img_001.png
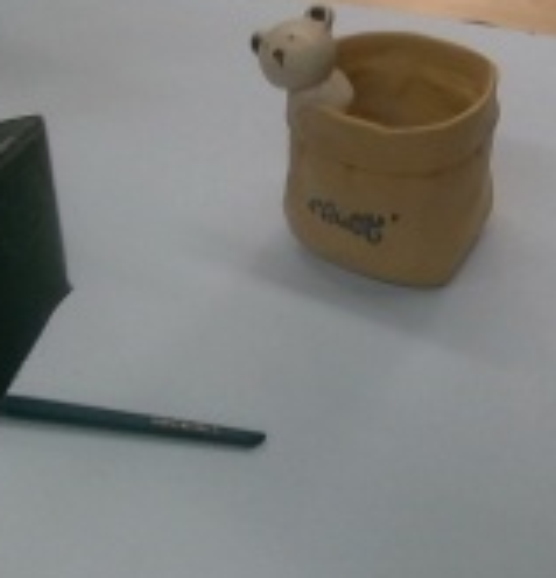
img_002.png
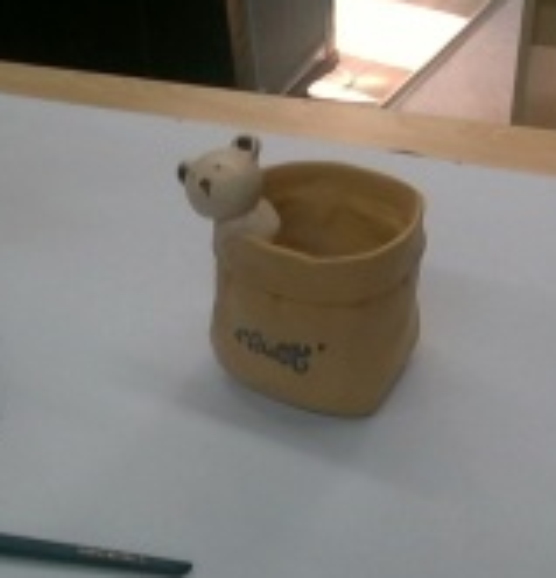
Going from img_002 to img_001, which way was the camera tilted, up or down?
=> down
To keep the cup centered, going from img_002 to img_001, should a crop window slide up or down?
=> up
